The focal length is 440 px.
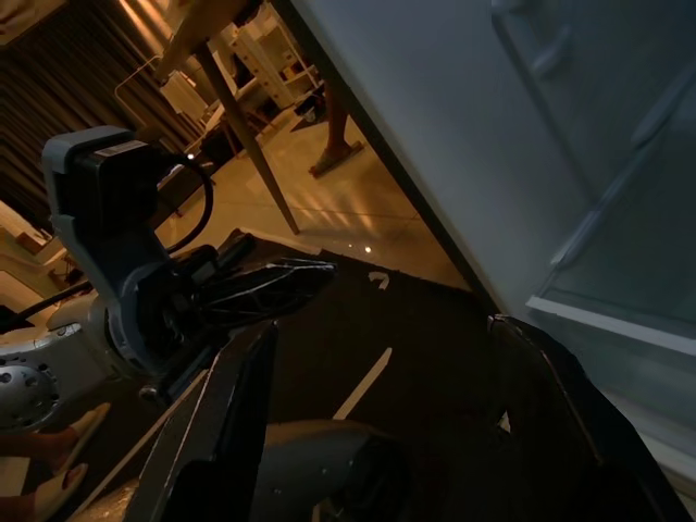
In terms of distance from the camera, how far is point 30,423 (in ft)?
0.840

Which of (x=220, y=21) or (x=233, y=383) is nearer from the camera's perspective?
(x=233, y=383)

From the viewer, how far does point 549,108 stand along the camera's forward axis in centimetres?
39.5

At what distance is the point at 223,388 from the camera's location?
0.078m

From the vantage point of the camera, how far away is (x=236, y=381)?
80mm

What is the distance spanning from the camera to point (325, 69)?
309 millimetres

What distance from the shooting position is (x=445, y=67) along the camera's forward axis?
13.12 inches

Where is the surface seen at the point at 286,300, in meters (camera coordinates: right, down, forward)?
(-0.030, 0.022, 0.214)

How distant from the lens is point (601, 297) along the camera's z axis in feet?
1.252

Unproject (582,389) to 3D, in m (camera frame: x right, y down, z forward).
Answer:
(0.041, 0.023, 0.076)

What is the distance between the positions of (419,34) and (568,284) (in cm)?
26.3

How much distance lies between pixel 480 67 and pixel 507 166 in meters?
0.088

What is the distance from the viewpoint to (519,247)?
1.356ft

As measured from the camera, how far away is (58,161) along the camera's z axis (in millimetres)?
196

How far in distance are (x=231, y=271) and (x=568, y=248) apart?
34.4 centimetres

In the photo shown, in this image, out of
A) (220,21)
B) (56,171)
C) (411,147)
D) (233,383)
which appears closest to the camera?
(233,383)

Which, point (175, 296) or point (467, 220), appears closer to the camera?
point (175, 296)

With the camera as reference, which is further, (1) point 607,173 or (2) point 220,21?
(2) point 220,21

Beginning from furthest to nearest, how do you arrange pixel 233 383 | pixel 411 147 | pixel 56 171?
1. pixel 411 147
2. pixel 56 171
3. pixel 233 383

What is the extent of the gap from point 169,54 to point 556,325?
1.133m

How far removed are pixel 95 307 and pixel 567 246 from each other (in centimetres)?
41.1

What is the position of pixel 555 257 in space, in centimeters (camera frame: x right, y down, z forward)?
(20.5, 0.2, 43.6)

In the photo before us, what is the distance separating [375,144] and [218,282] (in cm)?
17.9
